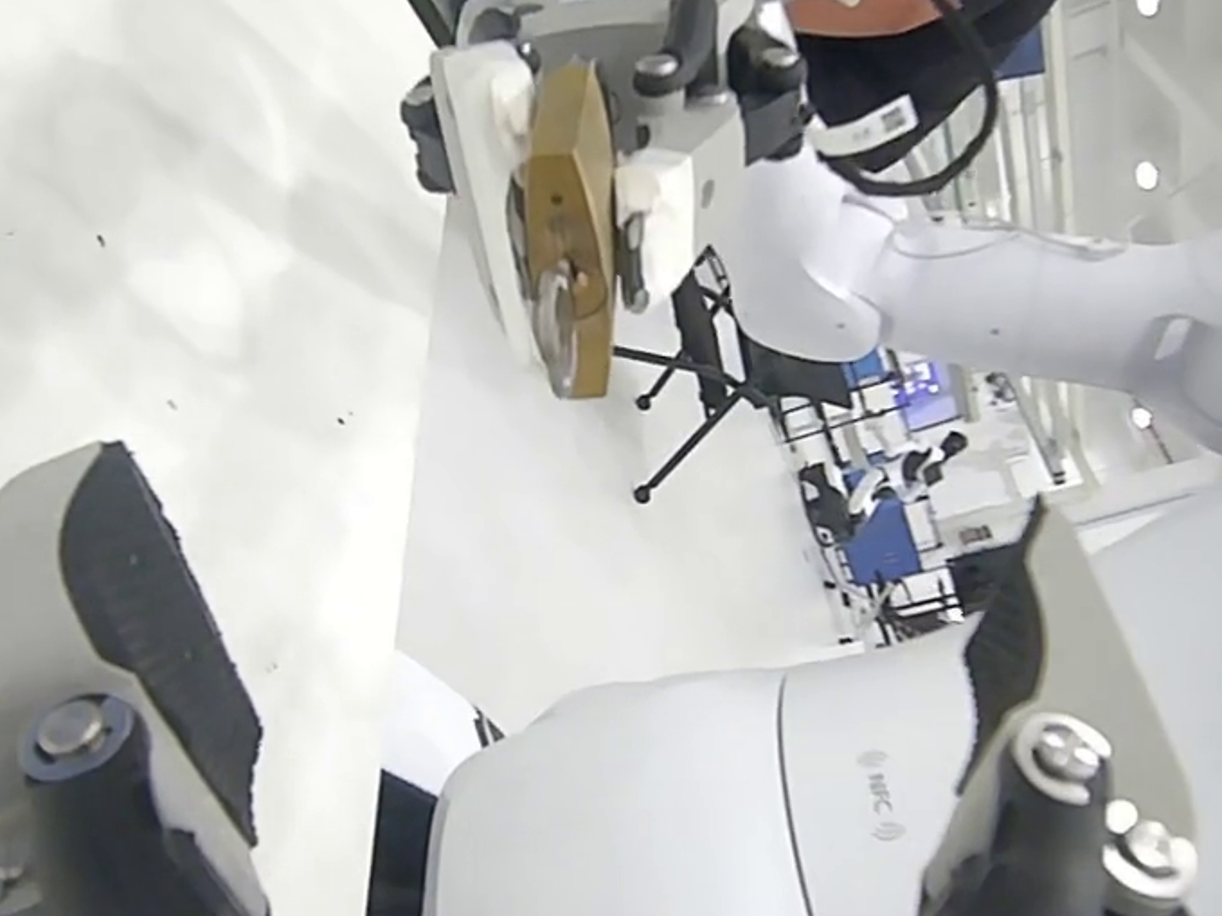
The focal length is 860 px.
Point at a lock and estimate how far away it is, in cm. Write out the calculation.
Location: (564, 213)
Opposite edges: (564, 65), (570, 396)
Size in the image = √((570 - 564)² + (396 - 65)²) = 331 px
Real size ≈ 5.4 cm
Depth = focal length × real size / size in the image = 860 × 5.4 / 331 = 14.0 cm
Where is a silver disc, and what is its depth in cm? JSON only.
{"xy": [558, 305], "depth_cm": 13.8}
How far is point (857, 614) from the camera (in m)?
5.231
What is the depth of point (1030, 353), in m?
0.537
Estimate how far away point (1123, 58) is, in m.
5.003
